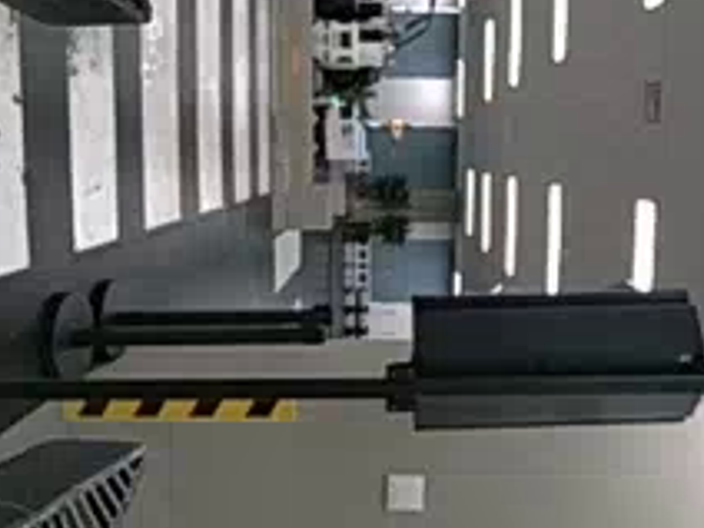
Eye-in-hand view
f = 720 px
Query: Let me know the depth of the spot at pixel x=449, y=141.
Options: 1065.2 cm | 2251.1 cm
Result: 1065.2 cm
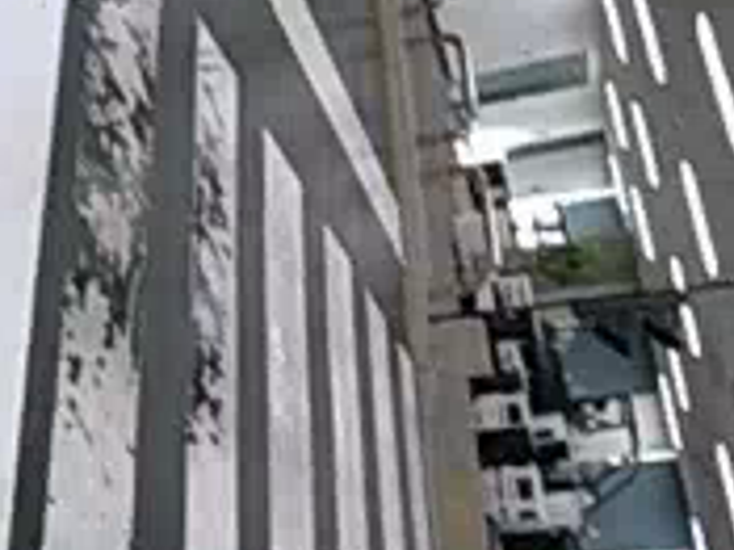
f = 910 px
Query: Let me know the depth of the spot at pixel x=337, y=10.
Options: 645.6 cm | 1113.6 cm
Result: 645.6 cm
